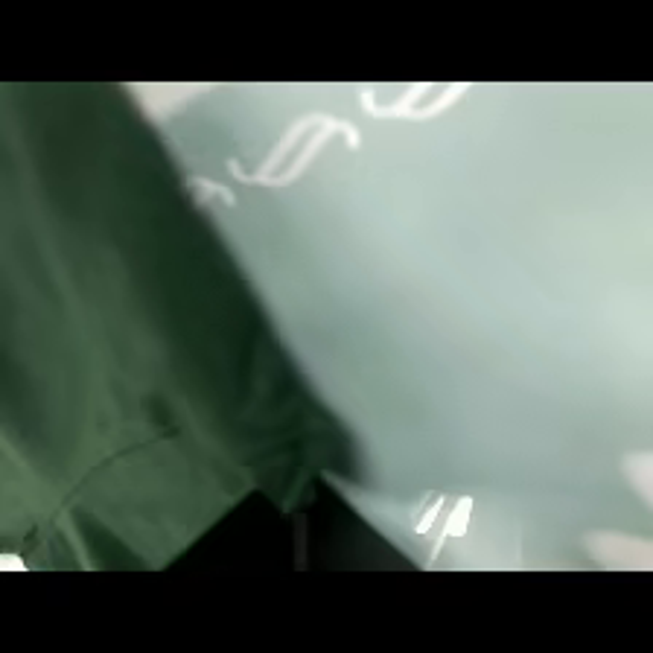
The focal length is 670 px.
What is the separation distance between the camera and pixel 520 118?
0.352 feet

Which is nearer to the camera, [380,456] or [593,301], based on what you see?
[593,301]

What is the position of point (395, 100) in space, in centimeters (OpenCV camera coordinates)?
(2.0, -4.7, 11.9)

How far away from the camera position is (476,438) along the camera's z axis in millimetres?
146

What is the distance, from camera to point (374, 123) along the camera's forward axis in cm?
12.3

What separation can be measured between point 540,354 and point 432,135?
0.148 feet

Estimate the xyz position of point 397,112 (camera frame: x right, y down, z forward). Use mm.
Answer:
(20, -45, 120)

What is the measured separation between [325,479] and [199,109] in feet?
0.322

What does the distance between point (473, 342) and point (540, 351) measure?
0.013 metres

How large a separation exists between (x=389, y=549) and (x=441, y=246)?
0.064 metres

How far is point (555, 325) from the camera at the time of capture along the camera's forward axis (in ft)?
0.400

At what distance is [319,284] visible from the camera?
147 millimetres

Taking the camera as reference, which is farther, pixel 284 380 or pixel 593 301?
pixel 284 380

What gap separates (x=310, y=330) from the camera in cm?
15.8

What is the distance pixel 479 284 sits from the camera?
12.6 cm

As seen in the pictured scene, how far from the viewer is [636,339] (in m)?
0.114

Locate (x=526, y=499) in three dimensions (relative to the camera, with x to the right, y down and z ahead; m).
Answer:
(0.053, 0.030, 0.146)

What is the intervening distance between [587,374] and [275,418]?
3.19 inches

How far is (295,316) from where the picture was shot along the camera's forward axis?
15.9cm

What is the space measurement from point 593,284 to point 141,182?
4.15 inches
